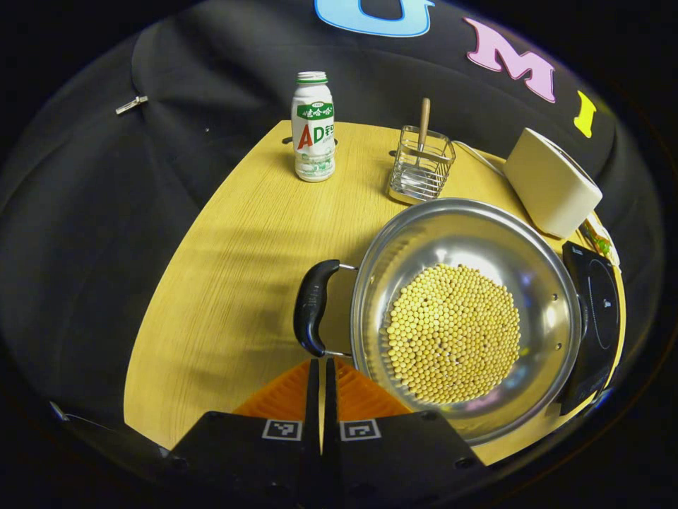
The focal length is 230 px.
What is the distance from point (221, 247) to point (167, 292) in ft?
0.324

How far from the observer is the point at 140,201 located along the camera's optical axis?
0.426 m

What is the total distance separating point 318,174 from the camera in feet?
1.070

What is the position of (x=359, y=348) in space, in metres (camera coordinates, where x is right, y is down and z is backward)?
(0.015, 0.073, -0.143)

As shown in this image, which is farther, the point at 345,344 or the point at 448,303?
the point at 448,303

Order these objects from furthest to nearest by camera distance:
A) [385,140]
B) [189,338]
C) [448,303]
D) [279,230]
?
[385,140], [279,230], [448,303], [189,338]

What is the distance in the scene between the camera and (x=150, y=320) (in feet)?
0.631

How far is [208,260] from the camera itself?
0.824 ft

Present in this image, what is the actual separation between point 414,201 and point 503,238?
0.142 metres

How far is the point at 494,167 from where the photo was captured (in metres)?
0.427

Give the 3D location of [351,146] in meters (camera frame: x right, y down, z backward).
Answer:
(0.030, -0.257, -0.426)

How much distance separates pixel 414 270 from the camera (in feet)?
0.812

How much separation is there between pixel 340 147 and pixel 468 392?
506 millimetres

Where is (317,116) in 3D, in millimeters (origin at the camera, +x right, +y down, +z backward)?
(-23, -201, -238)

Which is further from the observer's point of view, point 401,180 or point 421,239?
point 401,180

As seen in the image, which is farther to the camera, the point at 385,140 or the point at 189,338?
the point at 385,140

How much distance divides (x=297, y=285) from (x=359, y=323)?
0.108 meters

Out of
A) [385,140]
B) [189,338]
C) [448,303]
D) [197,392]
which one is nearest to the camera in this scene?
[197,392]

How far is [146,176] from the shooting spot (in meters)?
0.417

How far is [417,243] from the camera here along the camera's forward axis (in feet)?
0.776

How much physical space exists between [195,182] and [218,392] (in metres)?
0.697

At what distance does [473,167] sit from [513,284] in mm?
337

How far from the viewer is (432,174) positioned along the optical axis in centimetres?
27.7
